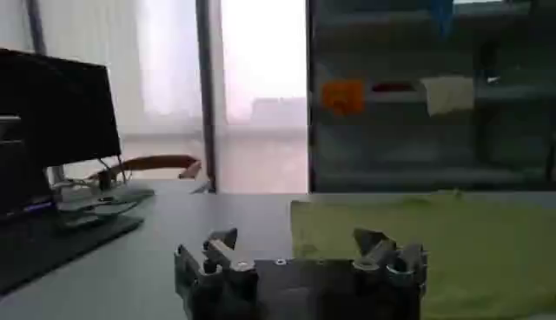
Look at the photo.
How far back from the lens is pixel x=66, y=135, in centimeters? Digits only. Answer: 87.3
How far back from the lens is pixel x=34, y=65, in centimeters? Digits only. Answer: 79.1
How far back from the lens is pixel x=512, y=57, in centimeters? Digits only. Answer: 129.0
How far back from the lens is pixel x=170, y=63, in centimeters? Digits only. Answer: 192.9
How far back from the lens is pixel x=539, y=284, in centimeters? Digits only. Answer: 34.3
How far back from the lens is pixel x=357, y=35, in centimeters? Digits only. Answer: 139.8
